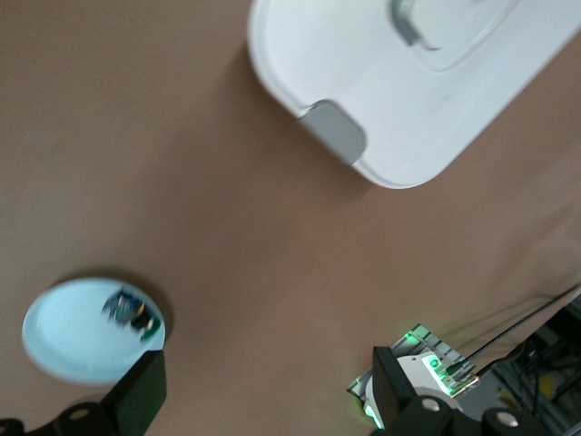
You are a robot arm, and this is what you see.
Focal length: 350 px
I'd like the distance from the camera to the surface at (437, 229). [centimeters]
57.4 cm
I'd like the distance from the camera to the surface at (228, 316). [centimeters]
56.2 cm
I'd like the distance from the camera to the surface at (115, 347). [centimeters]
53.7 cm
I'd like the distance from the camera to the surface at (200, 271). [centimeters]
51.8 cm
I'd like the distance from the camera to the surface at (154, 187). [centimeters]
45.5 cm
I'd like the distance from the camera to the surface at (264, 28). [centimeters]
27.2 cm
